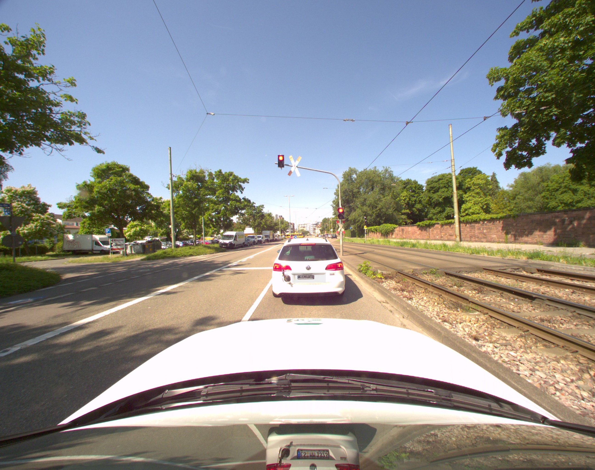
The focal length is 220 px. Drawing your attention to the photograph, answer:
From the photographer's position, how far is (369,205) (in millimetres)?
53470

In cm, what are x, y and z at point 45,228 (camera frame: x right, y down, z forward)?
(-3275, -73, 2842)

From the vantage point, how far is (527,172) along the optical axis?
60.9 m

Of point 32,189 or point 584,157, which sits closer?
point 584,157

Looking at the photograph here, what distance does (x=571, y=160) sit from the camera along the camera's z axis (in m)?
10.9

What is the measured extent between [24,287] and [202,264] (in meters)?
6.49

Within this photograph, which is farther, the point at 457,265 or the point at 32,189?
the point at 32,189

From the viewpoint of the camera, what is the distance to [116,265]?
16.1 metres

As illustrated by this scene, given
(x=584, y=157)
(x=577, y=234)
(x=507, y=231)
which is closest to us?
(x=584, y=157)

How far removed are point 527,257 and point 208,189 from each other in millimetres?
27585

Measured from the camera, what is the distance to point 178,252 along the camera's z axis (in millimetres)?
20975

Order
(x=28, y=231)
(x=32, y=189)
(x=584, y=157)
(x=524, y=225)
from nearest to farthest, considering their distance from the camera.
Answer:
(x=584, y=157), (x=524, y=225), (x=28, y=231), (x=32, y=189)

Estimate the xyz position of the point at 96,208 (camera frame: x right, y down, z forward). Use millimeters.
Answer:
(-18997, -2344, 20629)

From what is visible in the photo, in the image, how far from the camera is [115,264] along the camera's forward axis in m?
16.8

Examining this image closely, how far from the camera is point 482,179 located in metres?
67.2

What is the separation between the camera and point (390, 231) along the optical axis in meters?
37.9

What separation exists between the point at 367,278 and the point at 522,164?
13.9 meters

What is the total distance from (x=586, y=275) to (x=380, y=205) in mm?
45319

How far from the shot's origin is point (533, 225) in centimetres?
1417

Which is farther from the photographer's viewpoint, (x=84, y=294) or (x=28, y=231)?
(x=28, y=231)

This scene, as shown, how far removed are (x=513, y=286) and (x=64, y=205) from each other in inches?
1196

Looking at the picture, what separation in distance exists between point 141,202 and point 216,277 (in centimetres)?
2217

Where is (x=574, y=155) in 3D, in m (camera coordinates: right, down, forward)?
(13.16, -3.73, 10.73)
